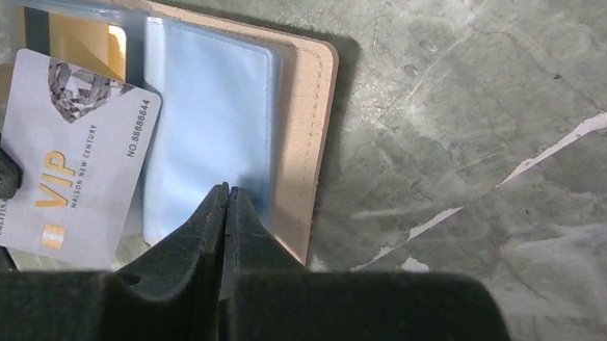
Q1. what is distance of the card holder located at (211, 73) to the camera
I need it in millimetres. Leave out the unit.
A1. 148

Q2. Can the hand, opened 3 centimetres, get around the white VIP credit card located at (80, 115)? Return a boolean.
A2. False

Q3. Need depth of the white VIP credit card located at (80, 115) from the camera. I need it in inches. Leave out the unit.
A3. 6.7

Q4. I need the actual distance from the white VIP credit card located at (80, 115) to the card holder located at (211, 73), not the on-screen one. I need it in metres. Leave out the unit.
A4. 0.057

